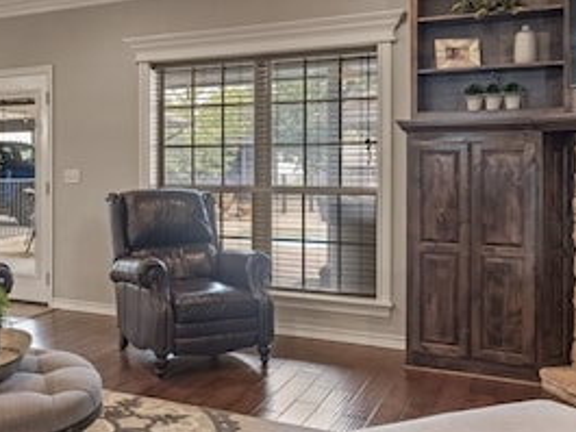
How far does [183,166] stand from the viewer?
5254 millimetres

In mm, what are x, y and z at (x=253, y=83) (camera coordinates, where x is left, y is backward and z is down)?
(279, -5030, -1002)

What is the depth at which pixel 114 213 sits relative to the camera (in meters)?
4.34

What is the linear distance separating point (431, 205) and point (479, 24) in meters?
1.20

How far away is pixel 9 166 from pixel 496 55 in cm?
405

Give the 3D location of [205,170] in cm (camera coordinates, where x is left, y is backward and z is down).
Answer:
(66, -521, -36)

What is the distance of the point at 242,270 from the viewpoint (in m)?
4.27

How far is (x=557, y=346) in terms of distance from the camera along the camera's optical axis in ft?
13.8

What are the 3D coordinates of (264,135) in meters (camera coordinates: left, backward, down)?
(0.20, -5.04, -0.61)

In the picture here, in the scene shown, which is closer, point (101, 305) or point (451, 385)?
point (451, 385)

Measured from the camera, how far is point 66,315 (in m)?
5.33

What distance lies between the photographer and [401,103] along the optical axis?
467 centimetres

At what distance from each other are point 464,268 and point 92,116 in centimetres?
308

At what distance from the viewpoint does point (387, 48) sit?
183 inches

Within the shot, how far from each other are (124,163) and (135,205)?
1045 mm

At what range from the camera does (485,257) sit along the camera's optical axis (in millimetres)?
4221

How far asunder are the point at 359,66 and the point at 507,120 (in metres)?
1.14

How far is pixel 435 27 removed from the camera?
4.49 meters

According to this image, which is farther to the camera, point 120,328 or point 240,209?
point 240,209

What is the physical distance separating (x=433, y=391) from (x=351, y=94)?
204 cm

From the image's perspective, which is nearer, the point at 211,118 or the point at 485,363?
the point at 485,363
